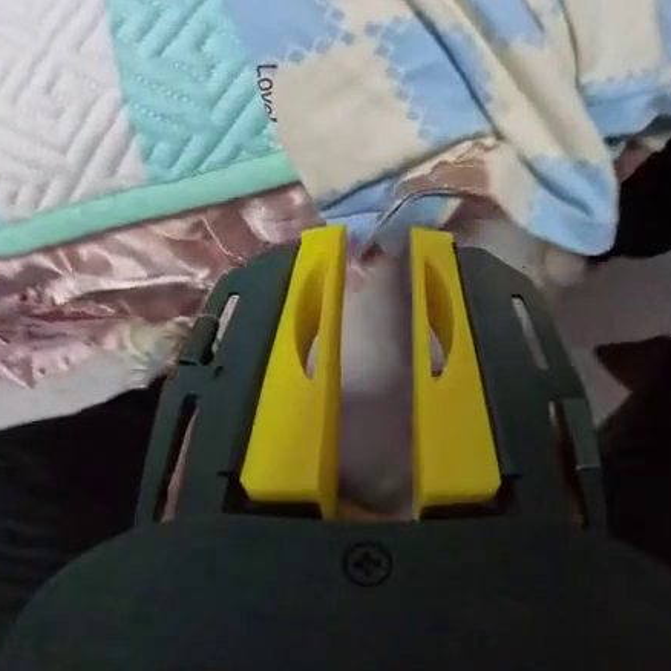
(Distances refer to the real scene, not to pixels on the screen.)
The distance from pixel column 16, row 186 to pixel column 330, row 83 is 19 cm.
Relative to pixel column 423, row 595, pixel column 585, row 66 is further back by 17 cm.
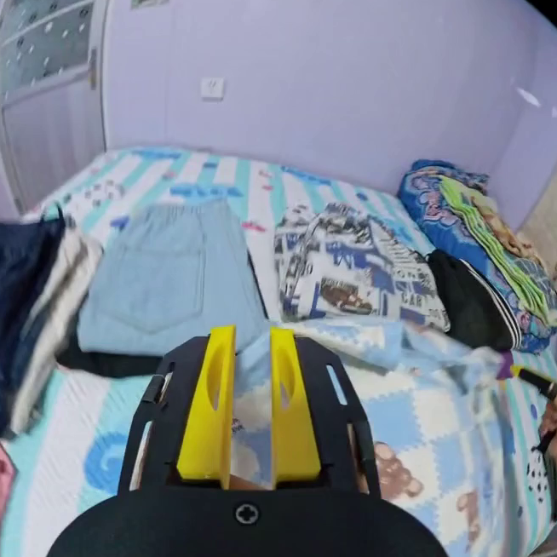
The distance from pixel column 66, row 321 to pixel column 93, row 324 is 9 cm.
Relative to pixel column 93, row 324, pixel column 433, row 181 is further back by 93 cm.
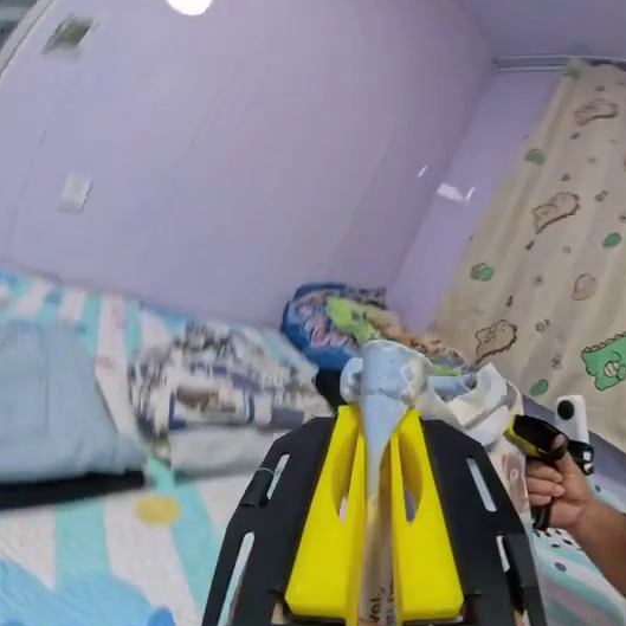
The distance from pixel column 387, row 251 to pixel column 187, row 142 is 140 cm.
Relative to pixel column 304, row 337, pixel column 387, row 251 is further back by 57 cm.
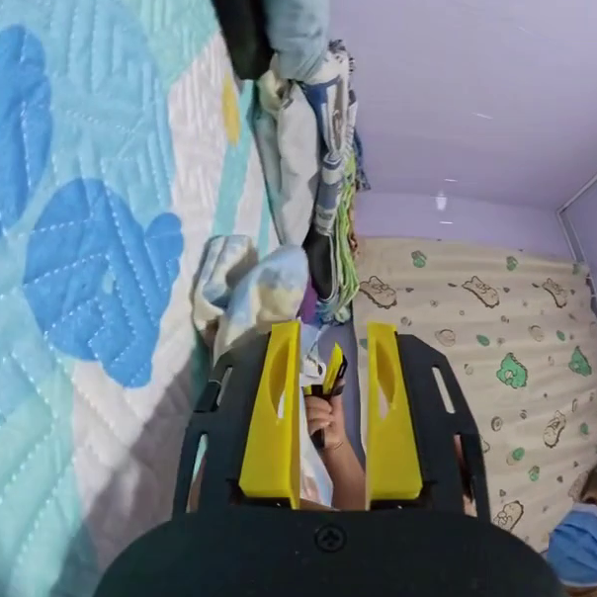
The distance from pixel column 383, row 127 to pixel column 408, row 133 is 18 cm.
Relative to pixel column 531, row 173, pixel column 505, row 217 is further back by 36 cm.
